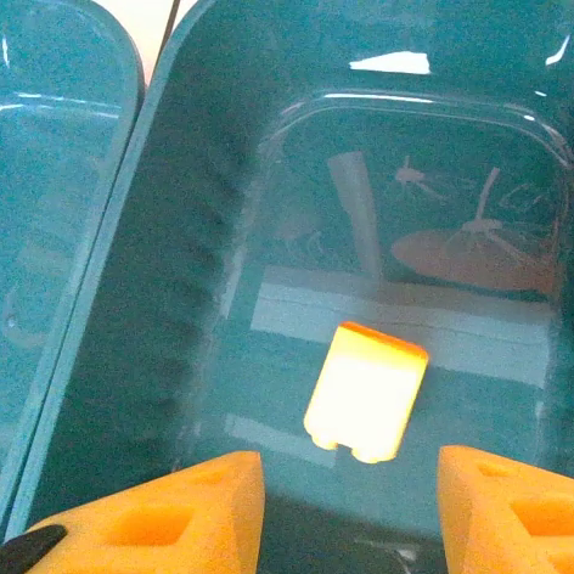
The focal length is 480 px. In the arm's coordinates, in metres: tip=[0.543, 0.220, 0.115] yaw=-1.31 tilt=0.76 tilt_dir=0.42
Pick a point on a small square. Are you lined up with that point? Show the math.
Small square: at (366, 389)
Going straight down, the gripper lands at: (382, 456)
Error right in the image ~ -0.004 m
Error up in the image ~ 0.023 m
Image right, in the arm's axes = (cos(yaw), sin(yaw)) = (cos(-1.31), sin(-1.31)) = (0.258, -0.966)
Image up, in the arm's axes = (-sin(yaw), cos(yaw)) = (0.966, 0.258)
Move = error right * image right + error up * image up = -0.004 * (0.258, -0.966) + 0.023 * (0.966, 0.258) = (0.021, 0.010) m
New position = tip + move = (0.543, 0.220) + (0.021, 0.010) = (0.564, 0.230) m
Distance to move = sqrt(0.021**2 + 0.010**2) = 0.023 m
Lined up (within 0.02 m)? 0.023 >= 0.02, so no
